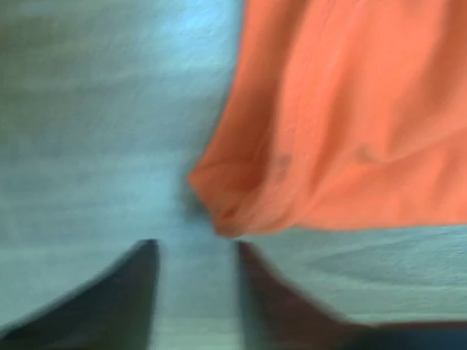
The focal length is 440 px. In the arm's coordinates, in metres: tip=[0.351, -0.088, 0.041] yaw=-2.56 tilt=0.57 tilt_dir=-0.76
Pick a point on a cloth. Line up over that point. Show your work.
Cloth: pixel (399, 97)
Going straight down, the gripper lands at: (207, 222)
Error right in the picture: about 0.064 m
Error up in the picture: about 0.049 m
Picture right, in the arm's axes = (cos(yaw), sin(yaw)) = (cos(-2.56), sin(-2.56)) = (-0.836, -0.549)
Picture up, in the arm's axes = (-sin(yaw), cos(yaw)) = (0.549, -0.836)
Move = error right * picture right + error up * picture up = 0.064 * (-0.836, -0.549) + 0.049 * (0.549, -0.836) = (-0.027, -0.076) m
Goal = tip + move = (0.351, -0.088) + (-0.027, -0.076) = (0.324, -0.164) m
Distance to move = sqrt((-0.027)^2 + (-0.076)^2) = 0.081 m
Lined up before the move (within 0.02 m)? 0.081 >= 0.02, so no
